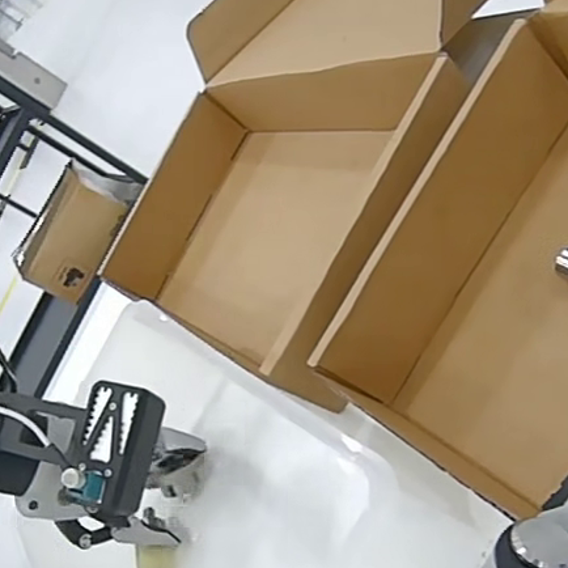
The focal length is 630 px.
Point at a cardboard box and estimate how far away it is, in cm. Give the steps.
Location: (75, 229)
Endpoints: (43, 288), (100, 176)
Size in the image = sqrt((100 - 43)^2 + (288 - 176)^2) = 126 px
True size ≈ 28.8 cm
Distance = focal length * true size / size in the image = 630 * 28.8 / 126 = 144.0 cm
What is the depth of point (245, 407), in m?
0.477
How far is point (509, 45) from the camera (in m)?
0.304
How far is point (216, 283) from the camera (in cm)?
56.3
